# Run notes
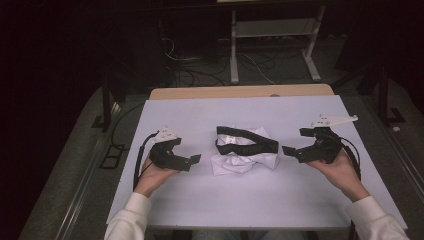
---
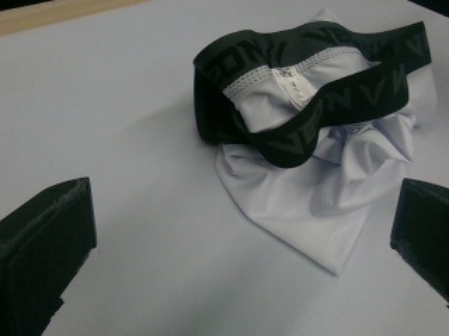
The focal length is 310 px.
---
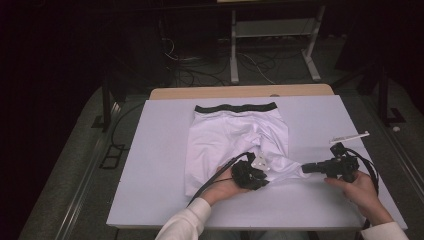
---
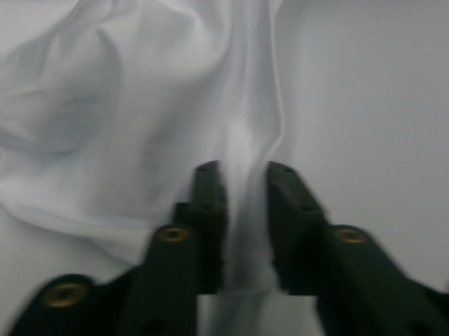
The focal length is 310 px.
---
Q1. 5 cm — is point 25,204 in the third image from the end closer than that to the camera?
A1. Nope

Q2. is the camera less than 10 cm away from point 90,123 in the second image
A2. Nope

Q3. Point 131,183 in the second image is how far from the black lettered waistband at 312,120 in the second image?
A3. About 12.7 cm

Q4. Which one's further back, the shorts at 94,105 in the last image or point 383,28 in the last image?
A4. Point 383,28 in the last image

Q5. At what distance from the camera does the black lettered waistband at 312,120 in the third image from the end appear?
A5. About 18.8 cm

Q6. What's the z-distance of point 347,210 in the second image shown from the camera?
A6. About 20.9 cm

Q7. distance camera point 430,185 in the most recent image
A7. About 12.0 cm

